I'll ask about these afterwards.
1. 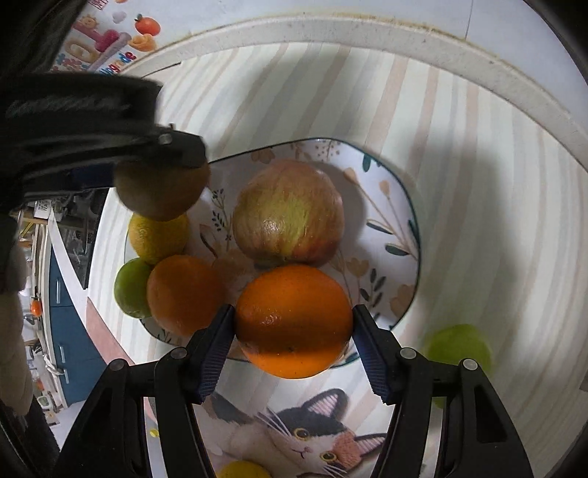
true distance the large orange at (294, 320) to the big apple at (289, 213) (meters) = 0.05
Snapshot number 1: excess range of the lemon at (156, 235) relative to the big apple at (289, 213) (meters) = 0.05
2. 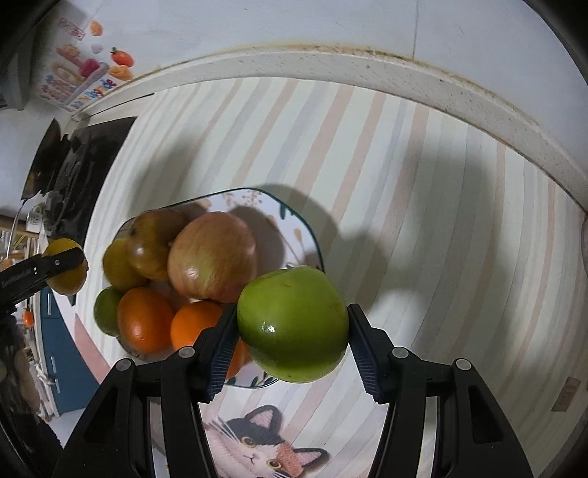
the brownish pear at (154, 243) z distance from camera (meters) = 0.15
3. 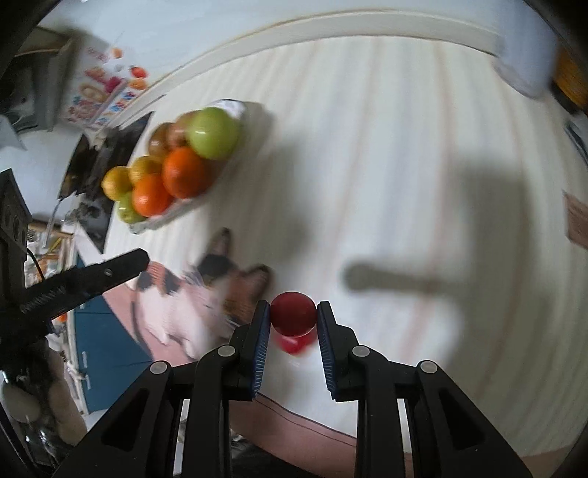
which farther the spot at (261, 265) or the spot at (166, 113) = spot at (166, 113)
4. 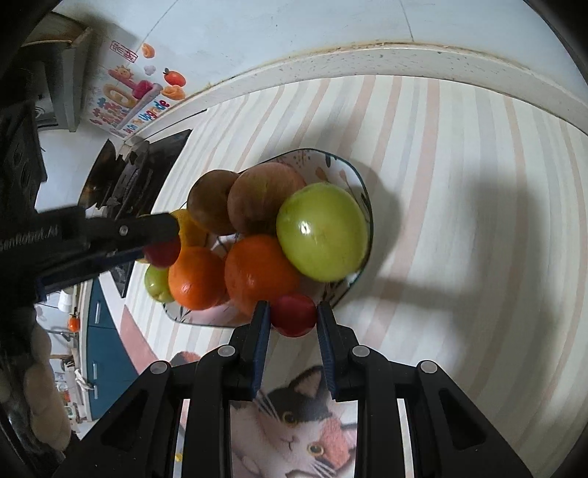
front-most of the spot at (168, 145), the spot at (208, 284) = spot at (208, 284)
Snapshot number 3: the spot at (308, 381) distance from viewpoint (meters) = 0.18
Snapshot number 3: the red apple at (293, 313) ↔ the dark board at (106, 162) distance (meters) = 0.71
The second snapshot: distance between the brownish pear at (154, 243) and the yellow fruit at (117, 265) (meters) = 0.07
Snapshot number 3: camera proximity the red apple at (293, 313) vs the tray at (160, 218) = red apple
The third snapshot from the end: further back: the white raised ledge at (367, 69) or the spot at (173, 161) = spot at (173, 161)
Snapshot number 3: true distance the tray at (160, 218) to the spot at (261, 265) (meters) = 0.19
